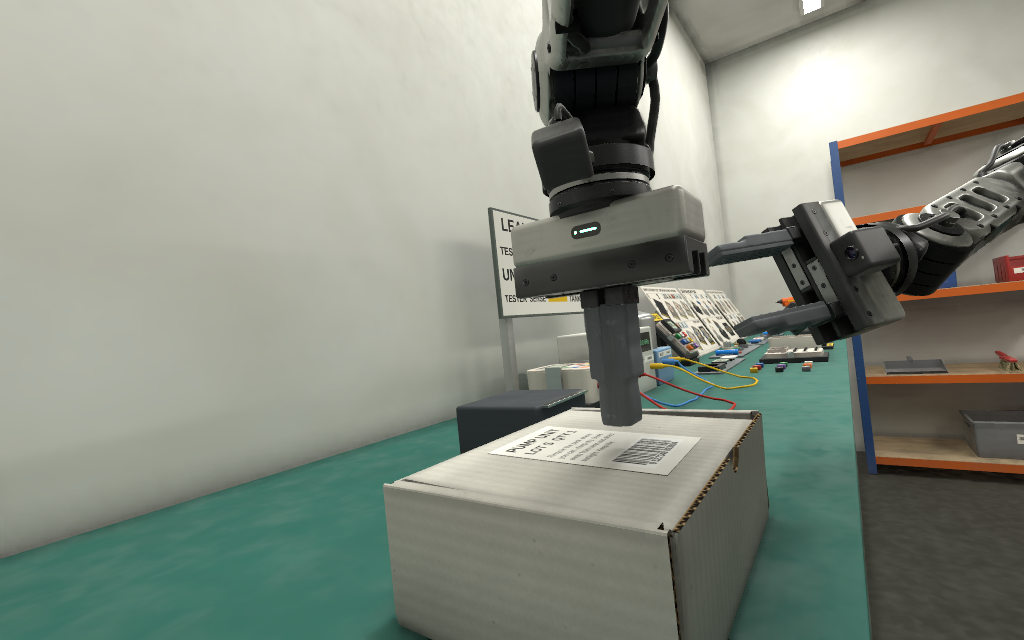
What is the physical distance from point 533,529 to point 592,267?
0.479ft

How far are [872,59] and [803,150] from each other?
0.58 m

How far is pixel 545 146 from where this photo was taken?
0.660ft

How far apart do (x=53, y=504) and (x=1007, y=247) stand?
3.71 m

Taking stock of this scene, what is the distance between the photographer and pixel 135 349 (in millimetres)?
505

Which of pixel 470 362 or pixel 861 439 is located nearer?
pixel 470 362

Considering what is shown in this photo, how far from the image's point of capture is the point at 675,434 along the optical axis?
12.15 inches

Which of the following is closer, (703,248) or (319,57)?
(703,248)

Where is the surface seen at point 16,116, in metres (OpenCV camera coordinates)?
(-0.481, -0.198, 0.448)

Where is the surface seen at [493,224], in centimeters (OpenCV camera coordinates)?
(-3.5, -17.9, 86.5)

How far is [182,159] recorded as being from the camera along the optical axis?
560 millimetres

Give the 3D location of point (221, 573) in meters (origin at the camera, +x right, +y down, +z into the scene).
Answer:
(-0.212, 0.185, 0.337)

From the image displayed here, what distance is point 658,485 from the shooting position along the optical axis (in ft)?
0.72

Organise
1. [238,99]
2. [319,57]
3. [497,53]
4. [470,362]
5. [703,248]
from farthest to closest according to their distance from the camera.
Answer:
1. [497,53]
2. [470,362]
3. [319,57]
4. [238,99]
5. [703,248]

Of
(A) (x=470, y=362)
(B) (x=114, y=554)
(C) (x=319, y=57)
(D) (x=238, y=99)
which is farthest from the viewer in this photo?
(A) (x=470, y=362)

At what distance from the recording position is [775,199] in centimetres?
305.7

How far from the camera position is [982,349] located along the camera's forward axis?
2516mm

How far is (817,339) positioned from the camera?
38.6cm

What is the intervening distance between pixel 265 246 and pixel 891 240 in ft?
2.29

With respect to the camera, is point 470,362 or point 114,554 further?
point 470,362

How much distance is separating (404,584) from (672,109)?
268.4cm

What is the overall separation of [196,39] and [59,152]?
22.6cm

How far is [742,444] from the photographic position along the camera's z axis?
0.27 meters
